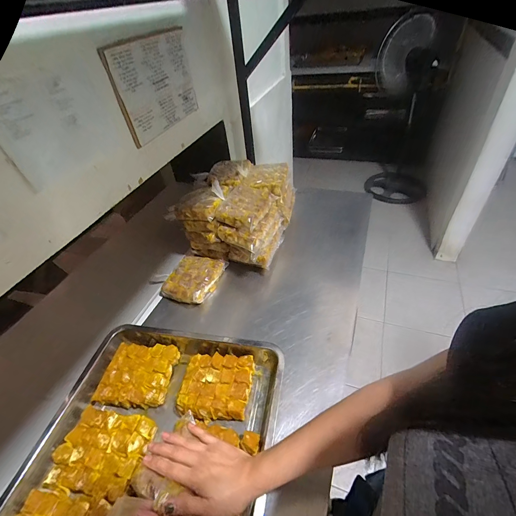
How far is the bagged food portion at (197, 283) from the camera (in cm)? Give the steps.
Opposite edges: (205, 257), (182, 303)
Actual size ≈ 13.9 cm
Size in pixels = √((205 − 182)² + (303 − 257)²) = 51 px
Focal length ≈ 290 px
Depth = focal length × actual size ÷ size in pixels = 290 × 13.9 ÷ 51 = 79.0 cm
